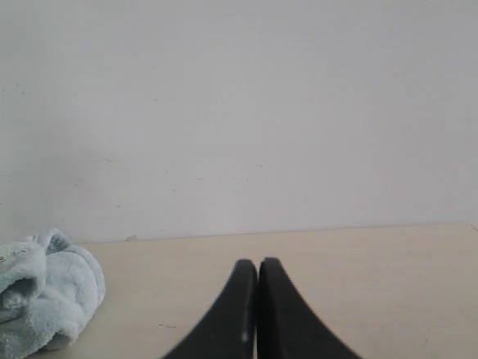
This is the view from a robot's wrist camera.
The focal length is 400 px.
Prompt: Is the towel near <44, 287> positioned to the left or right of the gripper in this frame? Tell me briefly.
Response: Easy: left.

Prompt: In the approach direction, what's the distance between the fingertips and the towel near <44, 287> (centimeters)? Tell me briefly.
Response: About 26.1cm.

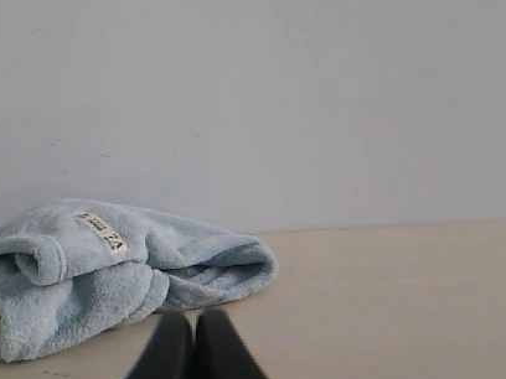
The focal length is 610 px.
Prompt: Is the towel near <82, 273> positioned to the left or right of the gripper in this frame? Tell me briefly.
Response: Easy: left.

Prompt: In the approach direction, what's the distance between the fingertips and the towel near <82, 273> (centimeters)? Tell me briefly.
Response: About 32.8cm.

